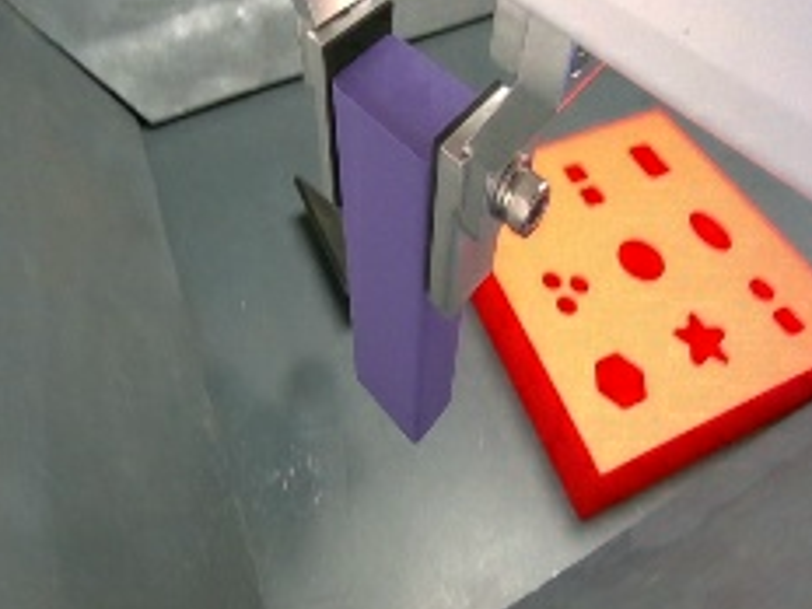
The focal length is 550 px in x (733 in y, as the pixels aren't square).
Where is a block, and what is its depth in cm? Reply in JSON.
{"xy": [656, 316], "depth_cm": 39.5}
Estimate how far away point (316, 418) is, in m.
0.417
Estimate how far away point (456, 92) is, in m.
0.122
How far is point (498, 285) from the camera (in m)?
0.415
